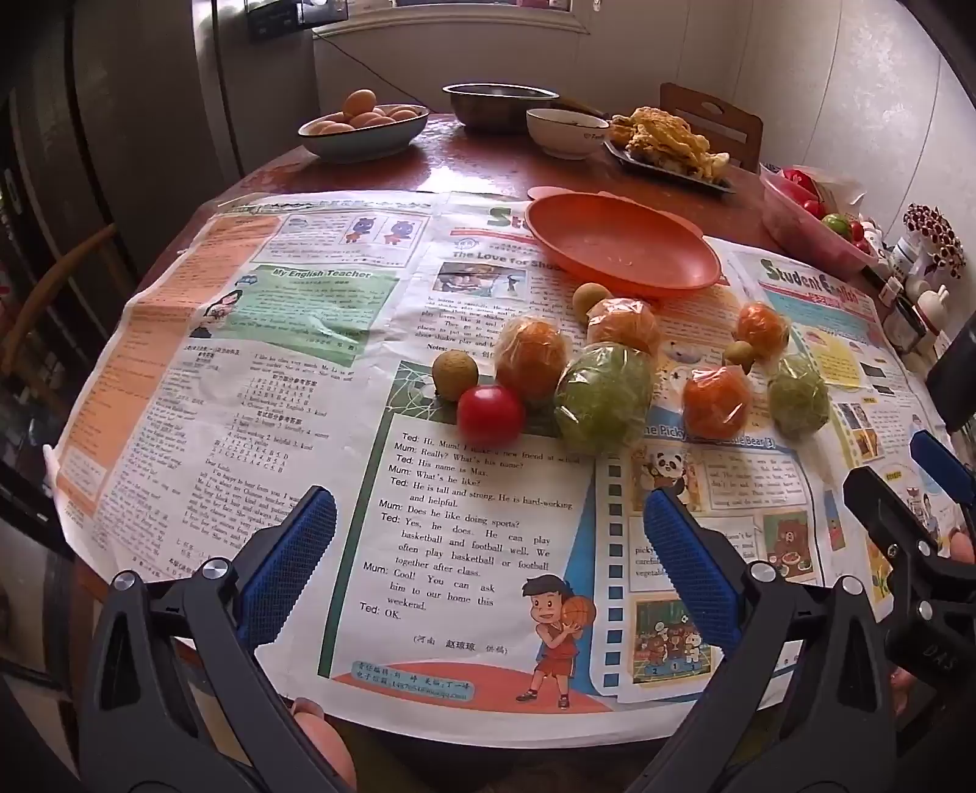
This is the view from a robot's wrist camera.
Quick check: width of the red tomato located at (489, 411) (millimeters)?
Around 29 mm across.
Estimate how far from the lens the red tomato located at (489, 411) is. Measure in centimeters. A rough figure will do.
That's 16 cm.
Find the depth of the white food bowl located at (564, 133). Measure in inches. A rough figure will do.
15 in.
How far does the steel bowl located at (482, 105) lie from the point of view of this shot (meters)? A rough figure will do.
Roughly 0.44 m from the viewpoint.
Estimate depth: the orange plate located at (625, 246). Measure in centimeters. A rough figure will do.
About 28 cm.
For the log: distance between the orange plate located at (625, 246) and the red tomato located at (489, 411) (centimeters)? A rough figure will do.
Approximately 21 cm.
